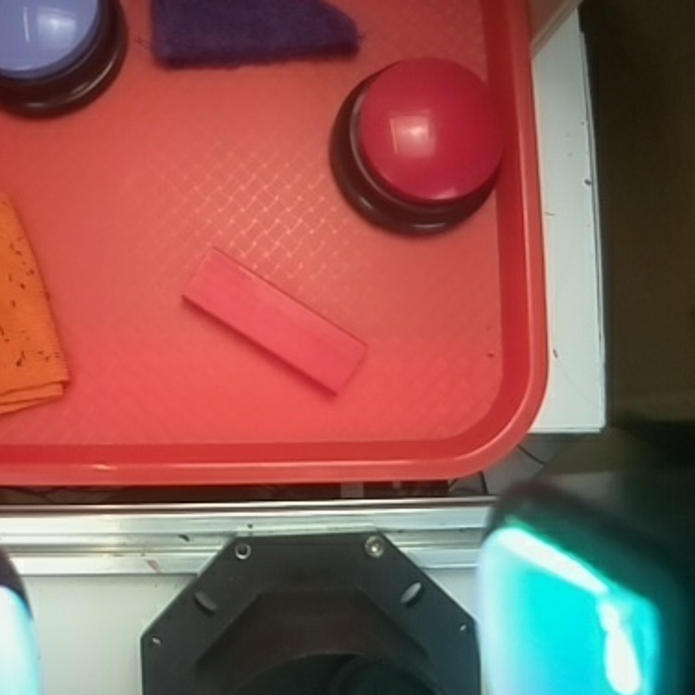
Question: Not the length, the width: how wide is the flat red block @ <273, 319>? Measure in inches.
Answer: about 1.1 inches

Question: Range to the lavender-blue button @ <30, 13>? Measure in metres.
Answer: about 0.268 metres

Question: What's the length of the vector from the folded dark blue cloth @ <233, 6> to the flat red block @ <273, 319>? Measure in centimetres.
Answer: about 15.6 centimetres

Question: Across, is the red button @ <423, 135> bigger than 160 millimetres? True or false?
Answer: false

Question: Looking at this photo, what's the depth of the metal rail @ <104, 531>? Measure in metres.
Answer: about 0.274 metres

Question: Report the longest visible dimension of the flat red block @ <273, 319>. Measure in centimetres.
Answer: about 9.0 centimetres

